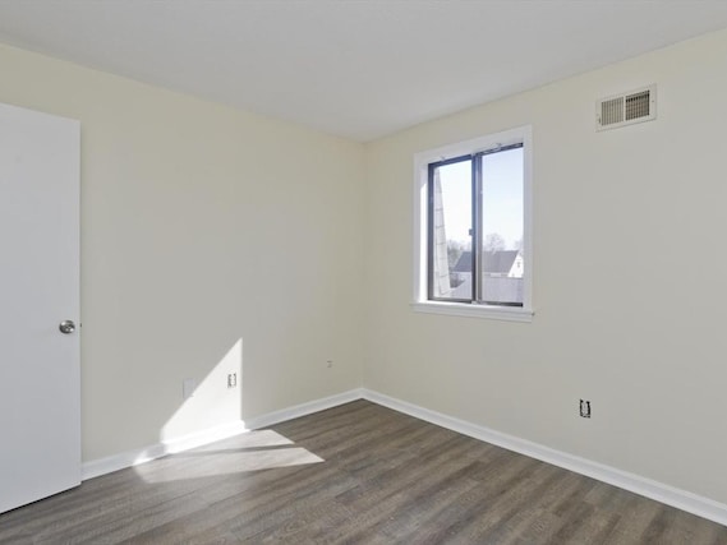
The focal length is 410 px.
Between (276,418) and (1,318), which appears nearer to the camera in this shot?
(1,318)

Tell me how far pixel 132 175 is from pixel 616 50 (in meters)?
3.06

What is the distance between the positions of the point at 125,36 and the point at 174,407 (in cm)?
235

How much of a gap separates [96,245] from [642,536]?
3417mm

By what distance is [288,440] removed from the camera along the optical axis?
311cm

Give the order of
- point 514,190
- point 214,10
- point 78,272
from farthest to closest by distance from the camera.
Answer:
1. point 514,190
2. point 78,272
3. point 214,10

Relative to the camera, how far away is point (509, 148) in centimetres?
313

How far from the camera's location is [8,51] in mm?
2267

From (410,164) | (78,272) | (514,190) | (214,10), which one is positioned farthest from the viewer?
(410,164)

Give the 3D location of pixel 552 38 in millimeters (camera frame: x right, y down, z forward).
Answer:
(1022, -1265, 2245)

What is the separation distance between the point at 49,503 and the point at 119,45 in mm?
2575

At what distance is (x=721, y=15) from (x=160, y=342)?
12.2 ft

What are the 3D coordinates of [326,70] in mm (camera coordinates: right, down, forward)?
(-235, -1271, 2593)

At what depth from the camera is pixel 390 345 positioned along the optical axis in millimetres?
3951

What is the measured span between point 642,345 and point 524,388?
2.67ft

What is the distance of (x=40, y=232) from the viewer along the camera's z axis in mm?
2279

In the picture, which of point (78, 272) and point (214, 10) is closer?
point (214, 10)

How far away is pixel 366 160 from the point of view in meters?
4.16

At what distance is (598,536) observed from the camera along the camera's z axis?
204 centimetres

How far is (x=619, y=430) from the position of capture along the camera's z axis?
252cm

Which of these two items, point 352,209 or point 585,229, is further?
point 352,209

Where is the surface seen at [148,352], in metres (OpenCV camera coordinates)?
(-1.47, 0.55, 2.79)

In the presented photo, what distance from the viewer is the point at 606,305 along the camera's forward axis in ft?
8.47
